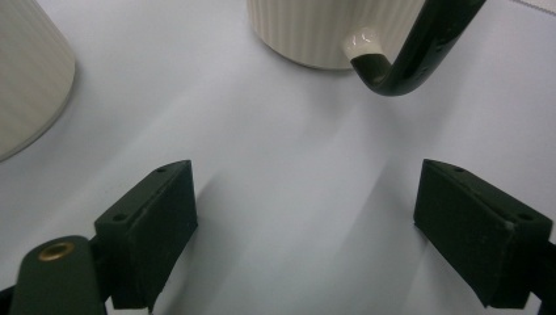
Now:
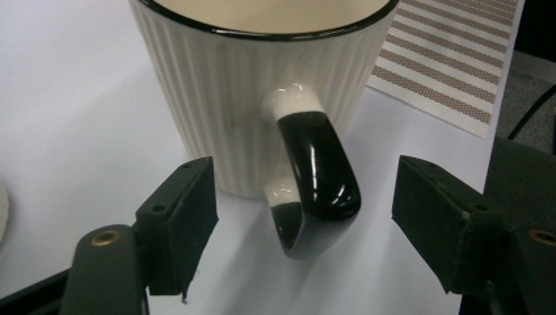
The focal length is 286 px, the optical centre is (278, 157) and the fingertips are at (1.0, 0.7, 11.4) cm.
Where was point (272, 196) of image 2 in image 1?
[351, 47]
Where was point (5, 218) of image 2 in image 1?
[71, 81]
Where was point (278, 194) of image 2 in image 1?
[358, 44]
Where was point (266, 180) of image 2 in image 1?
[346, 33]
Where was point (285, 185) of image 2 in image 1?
[365, 35]
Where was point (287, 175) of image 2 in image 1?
[371, 21]
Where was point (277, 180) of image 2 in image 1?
[357, 30]
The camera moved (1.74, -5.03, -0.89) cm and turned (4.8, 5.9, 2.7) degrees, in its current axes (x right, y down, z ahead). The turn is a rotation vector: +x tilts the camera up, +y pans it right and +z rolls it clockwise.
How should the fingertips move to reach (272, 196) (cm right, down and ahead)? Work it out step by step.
Same point in image 1: (351, 47)
Lens distortion: small
Corrected for the turn = (351, 47) rotated by (-4.8, -5.9, -2.7) degrees = (314, 73)
Parallax in y = 73 - 196 = -123 px
Pixels from centre = 73 - 157 = -84 px
Depth = (focal length · move down - pixels from centre · move ahead) / parallax = (286 · (-5.03) - (-84) · (-0.89)) / (-123) = (-1438.58 - 74.76) / (-123) = -1513.34 / (-123) = 12.3 cm
Right of the camera = (x - centre x) · depth / focal length = (272 - 278) · 12.3 / 286 = -0.3 cm
Down from the camera = (y - centre y) · depth / focal length = (196 - 157) · 12.3 / 286 = 1.7 cm
From the fingertips = (right, down, depth) - fingertips = (-0.3, 1.7, 12.3) - (1.0, 0.7, 11.4) = (-1.3, 1.0, 0.9) cm
Would closing now pinch that exact spot? maybe
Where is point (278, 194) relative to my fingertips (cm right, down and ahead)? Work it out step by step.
Same point in image 1: (358, 44)
Lens distortion: small
Corrected for the turn = (358, 44) rotated by (-4.8, -5.9, -2.7) degrees = (321, 70)
Parallax in y = 70 - 194 = -124 px
Pixels from centre = 70 - 157 = -87 px
Depth = (focal length · move down - pixels from centre · move ahead) / parallax = (286 · (-5.03) - (-87) · (-0.89)) / (-124) = (-1438.58 - 77.43) / (-124) = -1516.01 / (-124) = 12.2 cm
Right of the camera = (x - centre x) · depth / focal length = (278 - 278) · 12.2 / 286 = 0.0 cm
Down from the camera = (y - centre y) · depth / focal length = (194 - 157) · 12.2 / 286 = 1.6 cm
From the fingertips = (right, down, depth) - fingertips = (0.0, 1.6, 12.2) - (1.0, 0.7, 11.4) = (-1.0, 0.9, 0.8) cm
Would closing now pinch that exact spot? maybe
